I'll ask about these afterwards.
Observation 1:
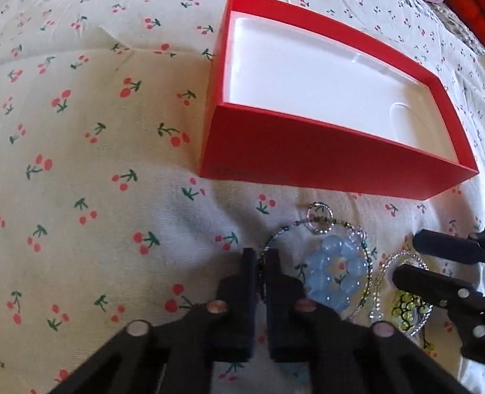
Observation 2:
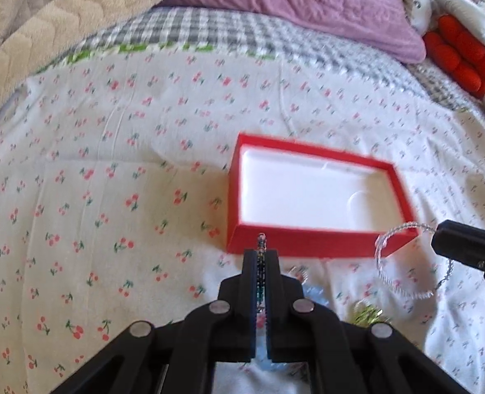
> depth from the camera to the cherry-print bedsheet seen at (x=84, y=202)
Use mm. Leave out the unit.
210
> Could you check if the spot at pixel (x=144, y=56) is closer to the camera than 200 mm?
No
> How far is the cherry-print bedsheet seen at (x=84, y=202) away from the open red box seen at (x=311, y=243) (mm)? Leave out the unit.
210
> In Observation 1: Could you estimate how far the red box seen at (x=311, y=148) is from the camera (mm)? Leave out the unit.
101
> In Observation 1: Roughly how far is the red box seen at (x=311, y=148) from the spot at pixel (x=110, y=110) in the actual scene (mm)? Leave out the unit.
104
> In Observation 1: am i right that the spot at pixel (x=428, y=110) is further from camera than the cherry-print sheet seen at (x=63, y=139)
Yes
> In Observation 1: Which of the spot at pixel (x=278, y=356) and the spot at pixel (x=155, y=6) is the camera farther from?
spot at pixel (x=155, y=6)
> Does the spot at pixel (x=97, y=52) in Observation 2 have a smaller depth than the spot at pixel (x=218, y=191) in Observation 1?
No
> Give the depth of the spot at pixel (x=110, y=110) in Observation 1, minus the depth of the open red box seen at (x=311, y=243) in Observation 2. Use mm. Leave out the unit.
-81
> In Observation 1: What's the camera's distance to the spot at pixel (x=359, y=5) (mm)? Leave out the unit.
227
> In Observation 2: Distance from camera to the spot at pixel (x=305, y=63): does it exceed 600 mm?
No
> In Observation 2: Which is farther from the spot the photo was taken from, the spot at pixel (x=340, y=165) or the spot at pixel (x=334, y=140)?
spot at pixel (x=334, y=140)
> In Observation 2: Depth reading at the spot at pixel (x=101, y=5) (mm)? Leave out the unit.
319
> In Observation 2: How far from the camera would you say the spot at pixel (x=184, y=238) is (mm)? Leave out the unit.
206
